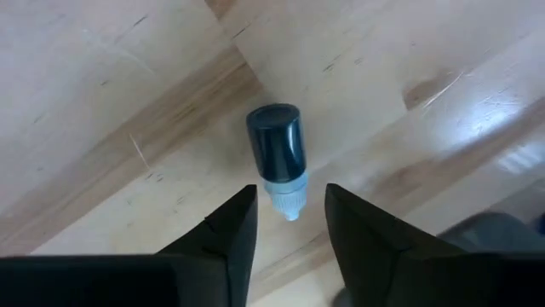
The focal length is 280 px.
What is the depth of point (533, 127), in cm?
13.3
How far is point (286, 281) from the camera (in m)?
0.153
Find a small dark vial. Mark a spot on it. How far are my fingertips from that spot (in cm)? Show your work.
Where the fingertips would meet: pixel (298, 199), depth ≈ 10.9 cm
Small dark vial: pixel (276, 155), depth ≈ 9.3 cm
Ahead = object depth − fingertip depth = 9.3 − 10.9 = -1.6 cm
Right of the fingertips ≈ -0.9 cm
Down from the fingertips ≈ -1.7 cm
Straight-line distance = √(ahead² + right² + down²) = √((-1.6)² + (-0.9)² + (-1.7)²) = 2.5 cm
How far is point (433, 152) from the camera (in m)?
0.128
